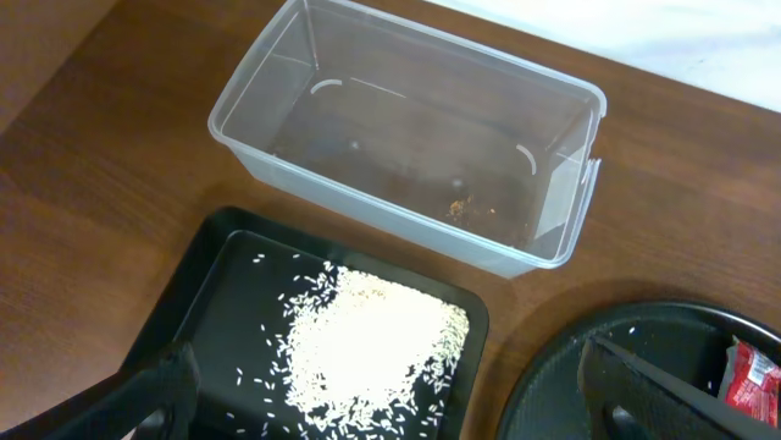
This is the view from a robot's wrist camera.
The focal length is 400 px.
How far is it from the fingertips to the black tray at <217, 301>? Measure in cm. Digits only.
Answer:
32.3
How far do the arm's fingertips sit from the red wrapper? Measure in cm. Digits only.
Answer:
42.3
